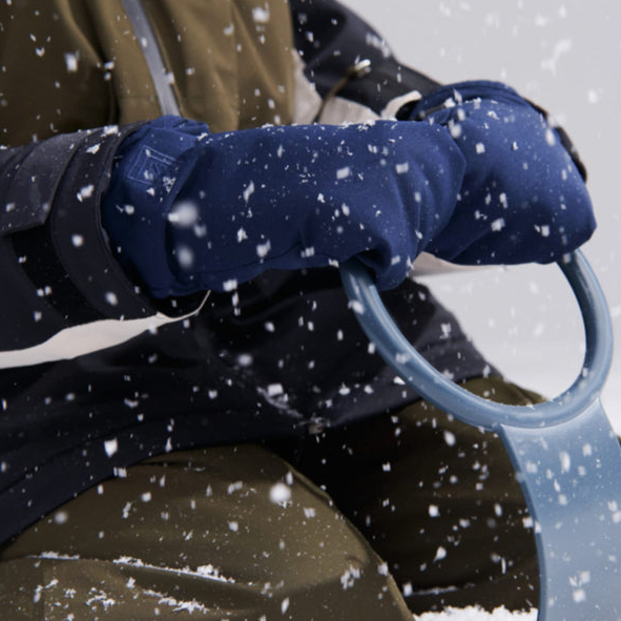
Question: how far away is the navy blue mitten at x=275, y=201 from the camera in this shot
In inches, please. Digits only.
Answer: 27.3

